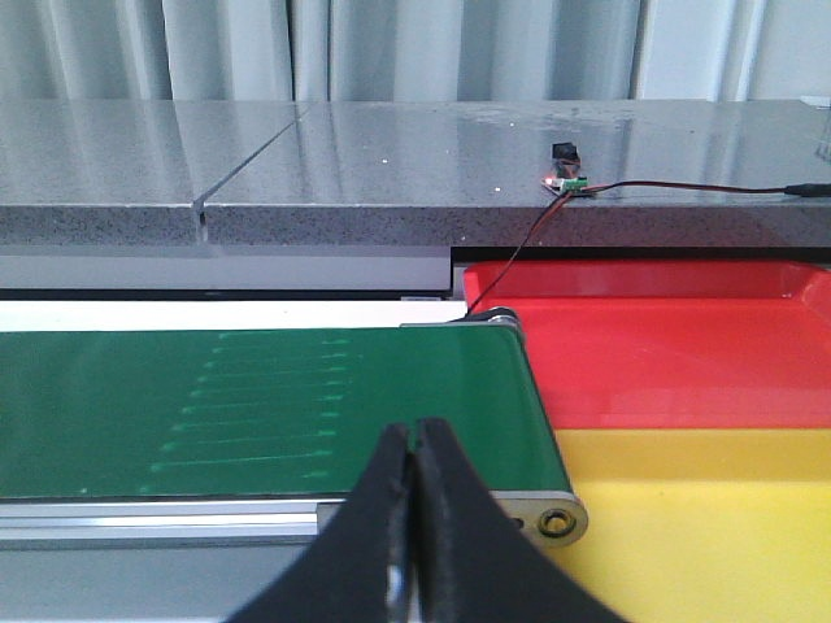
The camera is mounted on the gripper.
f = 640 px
sideways and up-down TCP shift to the yellow tray at x=710, y=519 ... Right by 0.155 meters, down by 0.161 meters
TCP lateral offset to the red tray at x=639, y=344 ... Right by 0.179 meters
camera depth of the yellow tray at x=710, y=519 ... 0.344 meters
